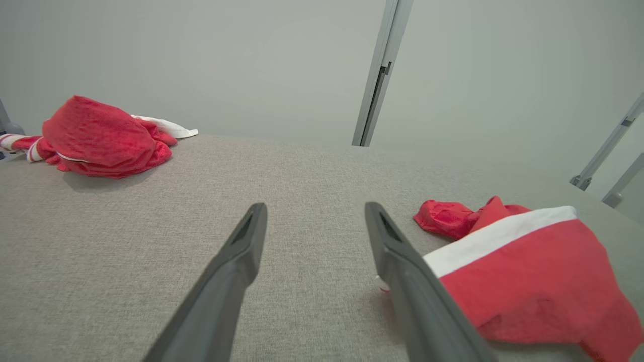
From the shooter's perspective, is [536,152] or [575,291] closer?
[575,291]

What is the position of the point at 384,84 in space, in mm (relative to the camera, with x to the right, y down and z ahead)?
(179, -255, 698)

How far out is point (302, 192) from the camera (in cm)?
30.3

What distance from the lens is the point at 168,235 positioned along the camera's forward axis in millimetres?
221

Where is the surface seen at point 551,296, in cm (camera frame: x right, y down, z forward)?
(16.0, 8.5, 16.4)

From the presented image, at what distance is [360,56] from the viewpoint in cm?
63.8

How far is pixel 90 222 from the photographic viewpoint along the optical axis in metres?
0.221

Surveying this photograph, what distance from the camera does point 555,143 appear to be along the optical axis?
878mm

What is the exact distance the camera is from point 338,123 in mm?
730

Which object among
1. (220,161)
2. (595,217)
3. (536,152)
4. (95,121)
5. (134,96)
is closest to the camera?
(95,121)

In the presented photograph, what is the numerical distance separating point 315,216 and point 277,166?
0.384ft

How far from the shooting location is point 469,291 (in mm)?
165

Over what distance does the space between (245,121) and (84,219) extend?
497 mm

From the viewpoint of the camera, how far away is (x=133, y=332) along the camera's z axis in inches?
6.11

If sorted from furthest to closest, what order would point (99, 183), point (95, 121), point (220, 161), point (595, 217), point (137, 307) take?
point (595, 217) > point (220, 161) > point (99, 183) > point (95, 121) > point (137, 307)

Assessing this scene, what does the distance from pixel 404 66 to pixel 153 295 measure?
72.2cm

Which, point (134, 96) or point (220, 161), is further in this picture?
point (134, 96)

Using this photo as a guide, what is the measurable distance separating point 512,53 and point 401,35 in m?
0.346

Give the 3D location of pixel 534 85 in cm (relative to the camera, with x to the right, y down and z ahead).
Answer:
(66.6, -28.1, 74.6)

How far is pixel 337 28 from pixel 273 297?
0.611 m

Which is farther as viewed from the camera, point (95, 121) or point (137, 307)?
point (95, 121)

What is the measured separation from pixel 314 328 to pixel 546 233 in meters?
0.214

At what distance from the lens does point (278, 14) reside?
561mm
